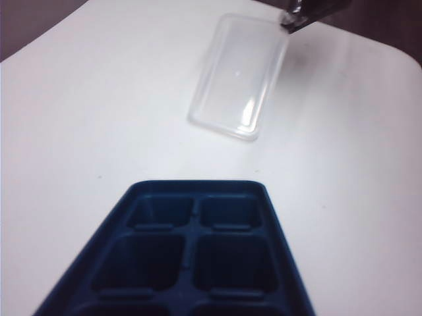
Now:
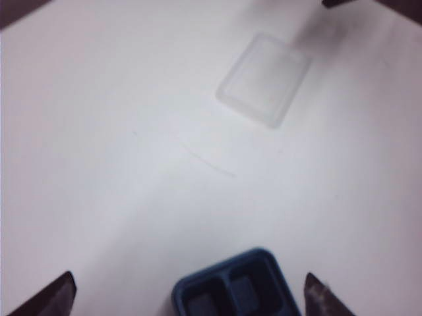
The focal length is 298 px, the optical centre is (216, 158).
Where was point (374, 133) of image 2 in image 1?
[350, 141]
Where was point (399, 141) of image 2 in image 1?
[376, 147]
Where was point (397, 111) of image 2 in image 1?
[368, 119]
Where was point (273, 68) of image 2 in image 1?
[242, 90]
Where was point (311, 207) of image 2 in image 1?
[300, 221]
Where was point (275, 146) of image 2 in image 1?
[254, 164]
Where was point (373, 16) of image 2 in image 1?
[329, 37]
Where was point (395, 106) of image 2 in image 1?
[366, 114]
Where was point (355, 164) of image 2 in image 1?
[337, 173]
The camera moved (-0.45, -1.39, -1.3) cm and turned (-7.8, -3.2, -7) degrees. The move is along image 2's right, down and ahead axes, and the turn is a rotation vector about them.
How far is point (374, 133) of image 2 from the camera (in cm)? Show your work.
Match in image 1: (350, 141)
Lens distortion: small
With the camera's turn undone = (350, 141) rotated by (7.8, 3.2, 7) degrees = (376, 117)
Disparity in y = 117 − 133 = -16 px
Pixels from centre = 117 − 158 = -41 px
Depth = (focal length × move down − pixels from centre × move ahead) ÷ disparity = (298 × (-1.39) − (-41) × (-1.3)) ÷ (-16) = (-414.22 − 53.3) ÷ (-16) = -467.52 ÷ (-16) = 29.2 cm
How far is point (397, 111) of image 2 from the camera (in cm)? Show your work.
Match in image 1: (368, 119)
Lens distortion: small
With the camera's turn undone = (368, 119) rotated by (7.8, 3.2, 7) degrees = (400, 96)
Disparity in y = 96 − 111 = -15 px
Pixels from centre = 96 − 158 = -62 px
Depth = (focal length × move down − pixels from centre × move ahead) ÷ disparity = (298 × (-1.39) − (-62) × (-1.3)) ÷ (-15) = (-414.22 − 80.6) ÷ (-15) = -494.82 ÷ (-15) = 33.0 cm
